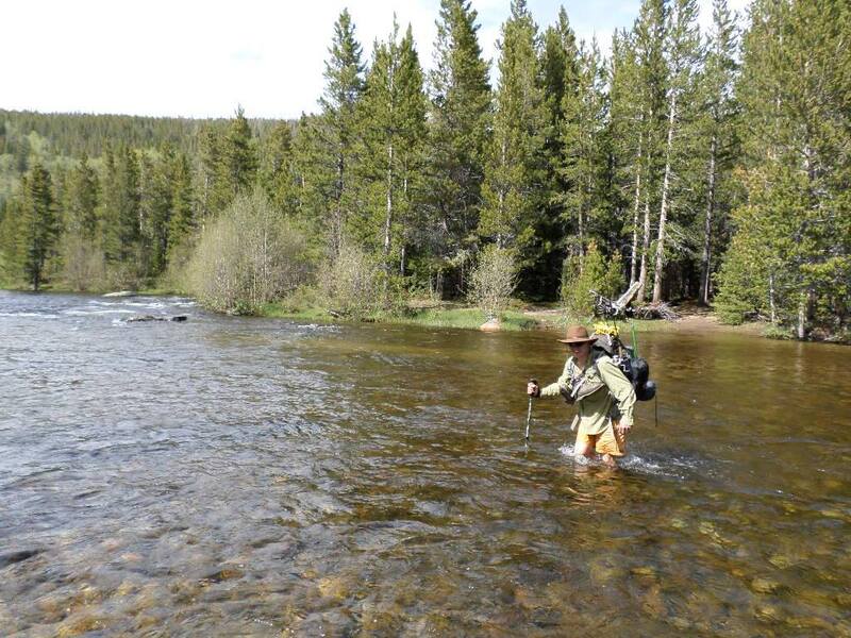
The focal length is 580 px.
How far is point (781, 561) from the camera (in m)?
5.484
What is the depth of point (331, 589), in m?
4.867
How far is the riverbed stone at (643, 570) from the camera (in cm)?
524.6
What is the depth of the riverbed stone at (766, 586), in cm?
502.7
